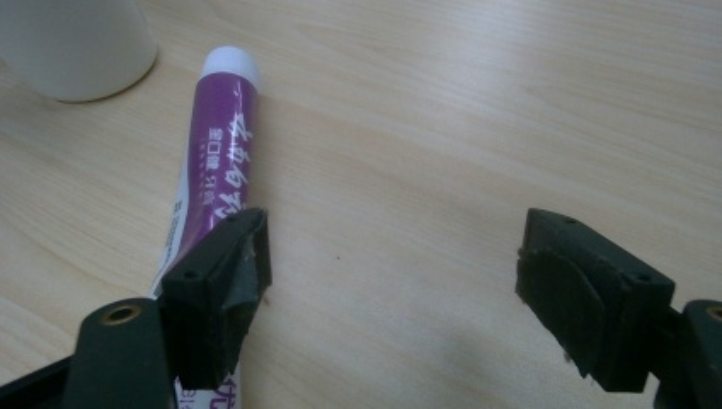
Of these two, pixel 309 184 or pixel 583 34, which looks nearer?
pixel 309 184

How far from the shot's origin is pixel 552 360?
125 millimetres

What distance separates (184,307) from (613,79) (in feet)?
0.78

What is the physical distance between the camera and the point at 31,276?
0.477ft

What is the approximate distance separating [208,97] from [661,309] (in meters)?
0.16

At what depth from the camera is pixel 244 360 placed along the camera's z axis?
12.7cm

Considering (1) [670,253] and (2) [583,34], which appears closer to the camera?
(1) [670,253]

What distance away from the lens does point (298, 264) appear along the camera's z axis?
146 mm

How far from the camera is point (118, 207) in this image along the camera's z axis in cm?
16.3

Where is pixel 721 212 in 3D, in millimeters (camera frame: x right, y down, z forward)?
(152, 3, 155)

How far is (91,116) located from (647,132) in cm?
28.5

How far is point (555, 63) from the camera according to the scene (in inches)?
8.28

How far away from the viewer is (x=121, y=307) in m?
0.07

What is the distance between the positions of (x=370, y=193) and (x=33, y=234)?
145mm

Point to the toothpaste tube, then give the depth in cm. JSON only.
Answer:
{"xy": [217, 161], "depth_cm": 13.8}

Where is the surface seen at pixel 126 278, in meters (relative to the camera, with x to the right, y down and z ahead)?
(-0.092, 0.029, 0.144)

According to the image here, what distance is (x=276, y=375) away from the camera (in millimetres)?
124

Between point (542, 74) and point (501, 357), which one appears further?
point (542, 74)
